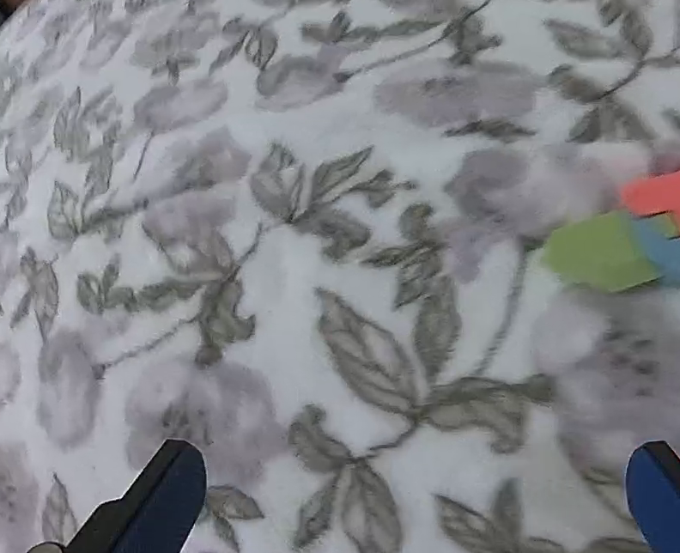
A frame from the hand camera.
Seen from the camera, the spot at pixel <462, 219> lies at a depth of 206 millimeters.
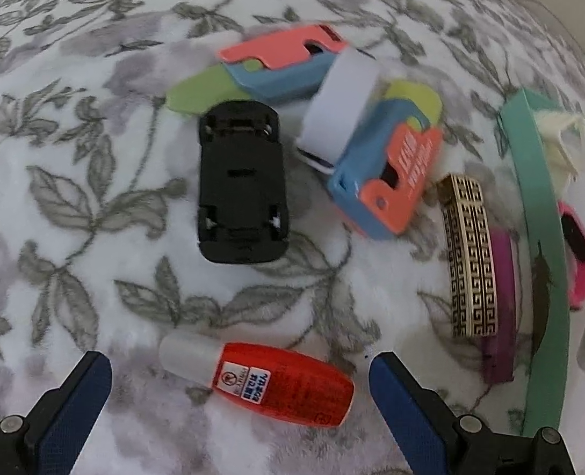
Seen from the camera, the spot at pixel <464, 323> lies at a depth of 137 millimeters.
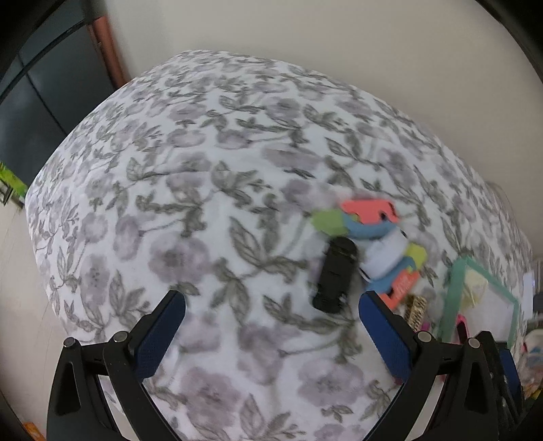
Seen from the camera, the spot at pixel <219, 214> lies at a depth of 230 millimeters.
